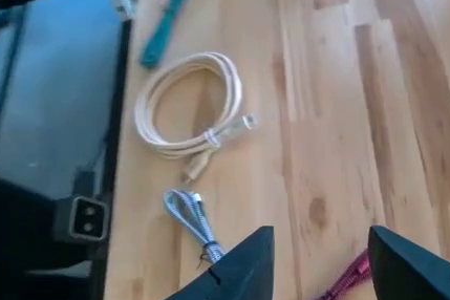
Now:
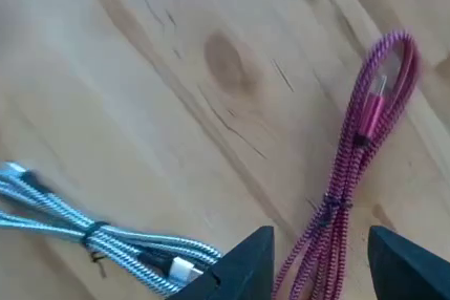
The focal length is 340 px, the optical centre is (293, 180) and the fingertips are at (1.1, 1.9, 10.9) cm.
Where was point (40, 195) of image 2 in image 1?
[201, 215]
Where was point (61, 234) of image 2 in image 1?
[198, 237]
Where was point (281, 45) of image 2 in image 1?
[344, 217]
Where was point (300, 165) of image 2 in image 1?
[323, 270]
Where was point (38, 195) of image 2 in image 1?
[200, 214]
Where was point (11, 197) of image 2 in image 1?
[187, 207]
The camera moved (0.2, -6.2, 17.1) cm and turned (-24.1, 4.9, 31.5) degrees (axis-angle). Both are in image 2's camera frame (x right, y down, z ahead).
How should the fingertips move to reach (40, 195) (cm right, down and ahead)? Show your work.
Match in image 1: (201, 215)
Lens distortion: small
With the camera's turn undone = (201, 215) rotated by (24.1, -4.9, -31.5) degrees = (162, 129)
Shift in x = 162 - 40 = 122 px
Pixels from centre = 162 - 293 = -131 px
Depth = (focal length * move right - pixels from centre * move ahead) / shift = (340 * 0.2 - (-131) * 17.1) / 122 = (68 - (-2240.1)) / 122 = 2308.1 / 122 = 18.9 cm
Right of the camera ≈ -14.3 cm
Down from the camera ≈ 0.8 cm
From the fingertips = (right, down, depth) - fingertips = (-14.3, 0.8, 18.9) - (1.1, 1.9, 10.9) = (-15.4, -1.1, 8.0) cm
Would the fingertips close on that exact spot? no
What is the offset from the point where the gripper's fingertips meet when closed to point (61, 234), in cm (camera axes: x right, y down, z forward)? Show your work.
Match in image 1: (198, 237)
Lens distortion: small
With the camera's turn undone = (198, 237) rotated by (24.1, -4.9, -31.5) degrees = (174, 149)
Shift in x = 174 - 61 = 113 px
Pixels from centre = 174 - 293 = -119 px
Depth = (focal length * move right - pixels from centre * move ahead) / shift = (340 * 0.2 - (-119) * 17.1) / 113 = (68 - (-2034.9)) / 113 = 2102.9 / 113 = 18.6 cm
Right of the camera ≈ -12.9 cm
Down from the camera ≈ 3.0 cm
From the fingertips = (right, down, depth) - fingertips = (-12.9, 3.0, 18.6) - (1.1, 1.9, 10.9) = (-14.0, 1.1, 7.7) cm
Would the fingertips close on that exact spot? no
